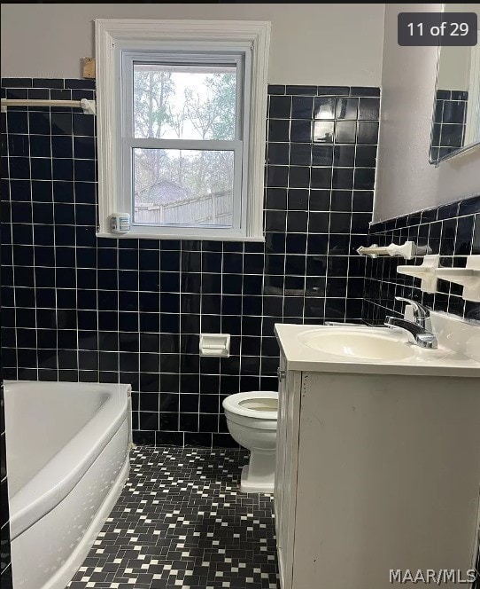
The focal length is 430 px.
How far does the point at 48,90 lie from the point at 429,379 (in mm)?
2445

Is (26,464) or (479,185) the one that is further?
(26,464)

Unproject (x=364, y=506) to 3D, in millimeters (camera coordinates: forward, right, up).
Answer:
(1221, 351, -595)

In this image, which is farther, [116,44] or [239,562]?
[116,44]

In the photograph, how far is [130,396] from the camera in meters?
2.56

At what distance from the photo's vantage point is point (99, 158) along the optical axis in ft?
8.10

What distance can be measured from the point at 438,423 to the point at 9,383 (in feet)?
7.58

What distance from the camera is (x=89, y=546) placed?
5.65 ft

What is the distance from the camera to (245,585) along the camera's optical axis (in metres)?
1.57

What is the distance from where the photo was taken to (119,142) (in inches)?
98.8

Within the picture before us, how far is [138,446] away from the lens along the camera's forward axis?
262 centimetres

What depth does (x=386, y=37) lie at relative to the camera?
7.66 ft

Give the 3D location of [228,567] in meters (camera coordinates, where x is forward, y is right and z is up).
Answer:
(1.66, -0.04, -1.04)

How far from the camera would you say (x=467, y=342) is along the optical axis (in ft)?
4.28

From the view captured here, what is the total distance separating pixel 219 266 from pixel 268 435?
3.25 ft

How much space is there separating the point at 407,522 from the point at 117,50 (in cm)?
261

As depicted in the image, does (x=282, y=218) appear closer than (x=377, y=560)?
No

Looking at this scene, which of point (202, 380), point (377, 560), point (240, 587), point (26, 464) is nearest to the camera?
point (377, 560)

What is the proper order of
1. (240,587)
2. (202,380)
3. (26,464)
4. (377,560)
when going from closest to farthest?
(377,560), (240,587), (26,464), (202,380)

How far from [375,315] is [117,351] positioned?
1499 mm

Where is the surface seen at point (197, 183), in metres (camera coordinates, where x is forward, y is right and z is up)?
(2.58, -0.25, 0.66)

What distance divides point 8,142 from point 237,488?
89.2 inches

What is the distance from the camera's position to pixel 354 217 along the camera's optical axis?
2.50 meters
